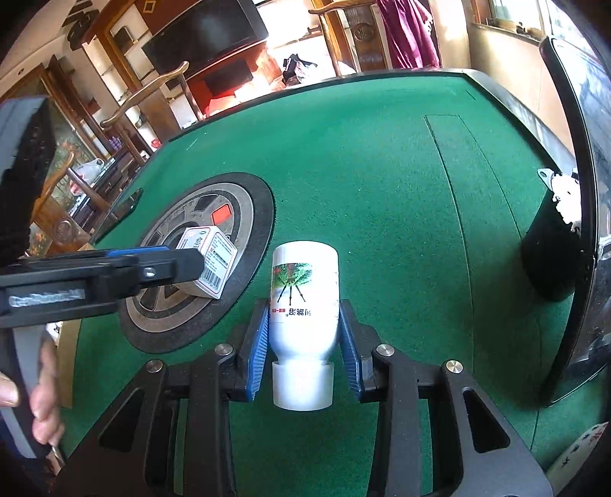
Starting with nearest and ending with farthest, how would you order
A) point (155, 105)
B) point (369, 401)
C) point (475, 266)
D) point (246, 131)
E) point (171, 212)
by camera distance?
1. point (369, 401)
2. point (475, 266)
3. point (171, 212)
4. point (246, 131)
5. point (155, 105)

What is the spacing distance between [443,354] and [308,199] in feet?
0.52

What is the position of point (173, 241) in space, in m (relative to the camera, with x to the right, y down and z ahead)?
(-0.148, -0.010, 0.243)

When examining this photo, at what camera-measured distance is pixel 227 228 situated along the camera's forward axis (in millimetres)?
217

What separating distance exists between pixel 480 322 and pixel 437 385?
64 millimetres

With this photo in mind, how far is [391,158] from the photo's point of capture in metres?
0.20

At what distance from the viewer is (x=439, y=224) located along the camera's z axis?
144 millimetres

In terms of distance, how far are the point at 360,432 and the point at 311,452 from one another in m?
0.03

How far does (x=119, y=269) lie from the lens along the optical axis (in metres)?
0.08

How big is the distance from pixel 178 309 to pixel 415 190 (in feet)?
0.73

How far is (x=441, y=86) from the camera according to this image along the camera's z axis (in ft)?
0.89

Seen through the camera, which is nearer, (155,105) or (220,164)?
(220,164)

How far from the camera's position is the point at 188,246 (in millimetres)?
162

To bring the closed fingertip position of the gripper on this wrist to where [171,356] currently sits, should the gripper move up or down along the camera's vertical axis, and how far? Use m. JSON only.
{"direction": "down", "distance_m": 0.050}

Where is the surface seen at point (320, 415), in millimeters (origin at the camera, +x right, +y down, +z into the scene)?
(10, 88, 104)

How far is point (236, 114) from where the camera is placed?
0.48 m

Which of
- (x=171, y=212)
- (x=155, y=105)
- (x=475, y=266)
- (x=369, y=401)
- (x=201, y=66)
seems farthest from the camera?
(x=201, y=66)

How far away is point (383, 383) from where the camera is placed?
68 mm

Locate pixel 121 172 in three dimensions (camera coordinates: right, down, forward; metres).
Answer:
(-1.421, -0.612, 1.376)

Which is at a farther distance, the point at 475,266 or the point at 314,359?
the point at 475,266

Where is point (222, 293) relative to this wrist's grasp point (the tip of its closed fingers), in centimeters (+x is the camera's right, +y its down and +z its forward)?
(-6.3, -0.3, 4.4)

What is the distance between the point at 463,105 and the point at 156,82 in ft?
3.44

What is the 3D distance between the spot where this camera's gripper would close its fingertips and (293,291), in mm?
32

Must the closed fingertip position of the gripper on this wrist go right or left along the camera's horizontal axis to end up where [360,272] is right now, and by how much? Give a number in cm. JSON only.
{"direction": "right", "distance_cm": 3.6}

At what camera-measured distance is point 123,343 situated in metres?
0.18

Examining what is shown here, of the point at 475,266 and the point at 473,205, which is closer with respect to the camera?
the point at 475,266

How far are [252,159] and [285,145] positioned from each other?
4.6 cm
